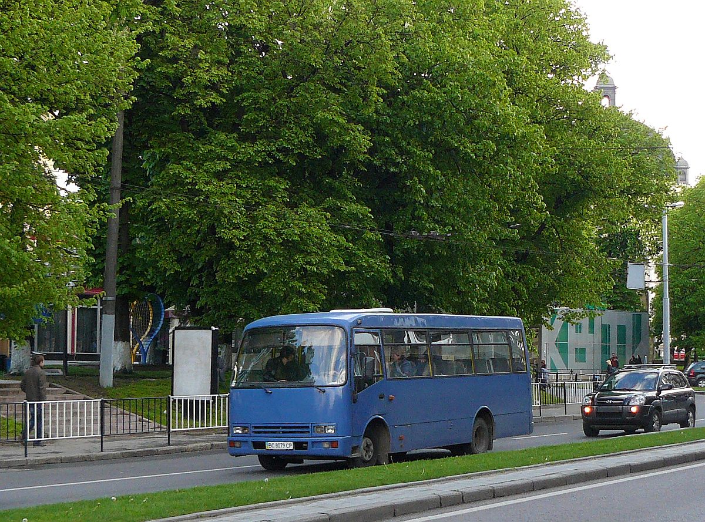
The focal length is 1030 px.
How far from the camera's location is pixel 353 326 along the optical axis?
17016mm

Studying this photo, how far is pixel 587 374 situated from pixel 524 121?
33977 mm

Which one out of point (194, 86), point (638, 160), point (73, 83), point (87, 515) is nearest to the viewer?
point (87, 515)

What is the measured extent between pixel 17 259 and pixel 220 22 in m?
11.1

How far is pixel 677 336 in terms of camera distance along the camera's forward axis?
250ft

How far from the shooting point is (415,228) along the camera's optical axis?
1271 inches

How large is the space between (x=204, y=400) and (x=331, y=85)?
10.6 metres

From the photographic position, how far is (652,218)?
4488 cm

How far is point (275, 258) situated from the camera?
2839 centimetres

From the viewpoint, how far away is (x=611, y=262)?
46.0m

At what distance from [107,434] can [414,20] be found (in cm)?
1623

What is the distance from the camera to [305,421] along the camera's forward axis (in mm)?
16453

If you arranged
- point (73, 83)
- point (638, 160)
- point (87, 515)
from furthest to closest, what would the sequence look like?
point (638, 160), point (73, 83), point (87, 515)

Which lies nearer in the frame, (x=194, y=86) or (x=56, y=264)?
(x=56, y=264)

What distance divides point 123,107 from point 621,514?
59.2 feet

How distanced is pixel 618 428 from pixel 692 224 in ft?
166

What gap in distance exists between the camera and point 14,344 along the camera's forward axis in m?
33.2

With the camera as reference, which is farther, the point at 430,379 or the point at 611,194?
the point at 611,194

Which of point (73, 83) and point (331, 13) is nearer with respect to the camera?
point (73, 83)

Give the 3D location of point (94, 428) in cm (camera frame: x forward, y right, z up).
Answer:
(2233, -561, -364)

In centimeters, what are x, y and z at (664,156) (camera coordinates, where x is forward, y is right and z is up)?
(4531, 1376, 461)

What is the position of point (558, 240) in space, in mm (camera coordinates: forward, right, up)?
(41750, 8364, 835)

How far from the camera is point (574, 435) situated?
2664cm
